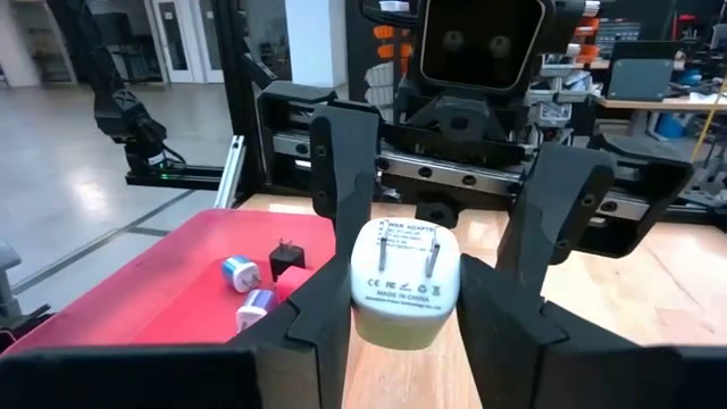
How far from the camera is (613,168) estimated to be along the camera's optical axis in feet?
0.435

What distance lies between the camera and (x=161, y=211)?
2.503m

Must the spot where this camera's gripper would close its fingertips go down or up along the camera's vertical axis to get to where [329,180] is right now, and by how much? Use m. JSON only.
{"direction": "up", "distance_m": 0.030}

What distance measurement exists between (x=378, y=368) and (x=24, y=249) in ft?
8.643

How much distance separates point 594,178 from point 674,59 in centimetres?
208.9

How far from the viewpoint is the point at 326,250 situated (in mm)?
422

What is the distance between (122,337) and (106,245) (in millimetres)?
2158

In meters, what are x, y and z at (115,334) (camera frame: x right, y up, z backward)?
(-0.233, -0.119, -0.339)

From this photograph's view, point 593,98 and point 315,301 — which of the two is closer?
point 315,301

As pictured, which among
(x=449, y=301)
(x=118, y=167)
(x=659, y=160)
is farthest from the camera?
(x=118, y=167)

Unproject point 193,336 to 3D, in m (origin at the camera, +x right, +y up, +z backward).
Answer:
(-0.165, -0.125, -0.351)

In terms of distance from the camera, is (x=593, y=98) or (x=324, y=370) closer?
(x=324, y=370)

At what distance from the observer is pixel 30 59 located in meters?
4.520

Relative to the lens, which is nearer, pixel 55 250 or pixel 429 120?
pixel 429 120

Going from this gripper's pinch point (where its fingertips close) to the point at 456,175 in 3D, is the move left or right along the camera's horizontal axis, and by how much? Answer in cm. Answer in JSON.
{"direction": "right", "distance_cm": 2.9}

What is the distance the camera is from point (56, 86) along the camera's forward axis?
4778mm

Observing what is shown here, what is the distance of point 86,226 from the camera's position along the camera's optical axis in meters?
2.303

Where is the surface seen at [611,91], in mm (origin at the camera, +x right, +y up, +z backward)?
(1191, 558, -1758)

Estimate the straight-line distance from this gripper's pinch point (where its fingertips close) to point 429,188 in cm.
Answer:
7.4

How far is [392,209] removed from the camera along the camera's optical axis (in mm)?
591

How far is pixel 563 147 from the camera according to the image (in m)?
0.136

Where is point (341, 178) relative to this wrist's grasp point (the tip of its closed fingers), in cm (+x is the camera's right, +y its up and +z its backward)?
(-2.0, 2.9, -3.0)

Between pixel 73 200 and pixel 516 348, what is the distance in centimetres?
337.6

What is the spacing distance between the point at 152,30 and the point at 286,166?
5755mm

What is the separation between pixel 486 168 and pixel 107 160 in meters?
4.173

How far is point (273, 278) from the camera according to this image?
412mm

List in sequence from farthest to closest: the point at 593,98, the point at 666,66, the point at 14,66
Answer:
the point at 14,66 > the point at 593,98 > the point at 666,66
